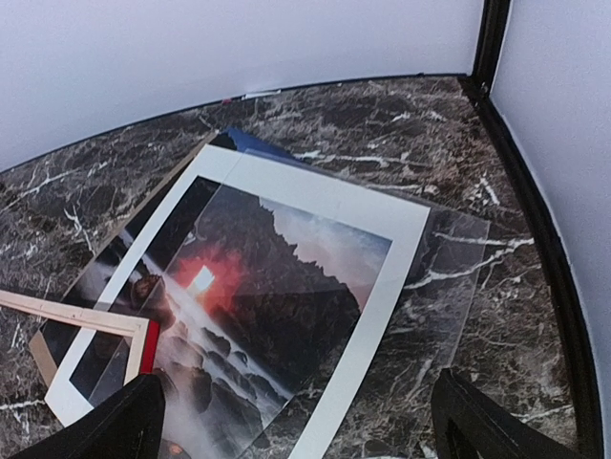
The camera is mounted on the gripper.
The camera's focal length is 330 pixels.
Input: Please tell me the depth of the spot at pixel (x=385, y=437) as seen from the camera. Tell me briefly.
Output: Looks like 0.227 m.
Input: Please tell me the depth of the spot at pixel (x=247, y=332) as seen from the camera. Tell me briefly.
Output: Looks like 0.294 m.
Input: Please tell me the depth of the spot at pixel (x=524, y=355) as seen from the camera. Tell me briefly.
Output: Looks like 0.234 m.
